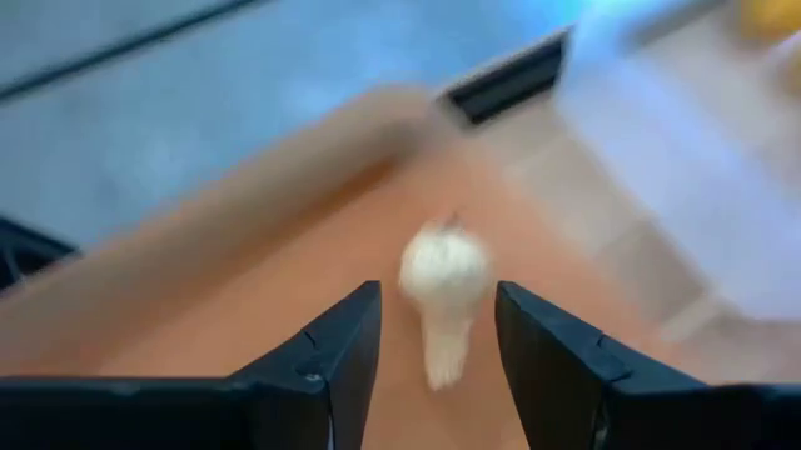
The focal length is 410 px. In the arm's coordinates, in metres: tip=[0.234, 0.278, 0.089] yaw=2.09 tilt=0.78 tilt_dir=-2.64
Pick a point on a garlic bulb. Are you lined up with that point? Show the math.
Garlic bulb: pixel (444, 281)
Spot straight below the gripper: (424, 346)
Gap right in the image ≈ 0.008 m
Gap up in the image ≈ 0.023 m
Image right, in the arm's axes = (cos(yaw), sin(yaw)) = (cos(2.09), sin(2.09)) = (-0.496, 0.868)
Image up, in the arm's axes = (-sin(yaw), cos(yaw)) = (-0.868, -0.496)
Move = gap right * image right + gap up * image up = 0.008 * (-0.496, 0.868) + 0.023 * (-0.868, -0.496) = (-0.024, -0.004) m
Goal = tip + move = (0.234, 0.278) + (-0.024, -0.004) = (0.210, 0.274) m
Length of the move = sqrt((-0.024)^2 + (-0.004)^2) = 0.024 m
Lined up (within 0.02 m)? 0.024 >= 0.02, so no
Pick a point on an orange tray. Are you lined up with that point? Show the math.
Orange tray: pixel (252, 314)
Spot straight below the gripper: (424, 346)
Gap right in the image ≈ -0.082 m
Gap up in the image ≈ 0.016 m
Image right, in the arm's axes = (cos(yaw), sin(yaw)) = (cos(2.09), sin(2.09)) = (-0.496, 0.868)
Image up, in the arm's axes = (-sin(yaw), cos(yaw)) = (-0.868, -0.496)
Move = gap right * image right + gap up * image up = -0.082 * (-0.496, 0.868) + 0.016 * (-0.868, -0.496) = (0.027, -0.079) m
Goal = tip + move = (0.234, 0.278) + (0.027, -0.079) = (0.261, 0.199) m
Length of the move = sqrt(0.027^2 + (-0.079)^2) = 0.083 m
Lined up (within 0.02 m)? 0.083 >= 0.02, so no
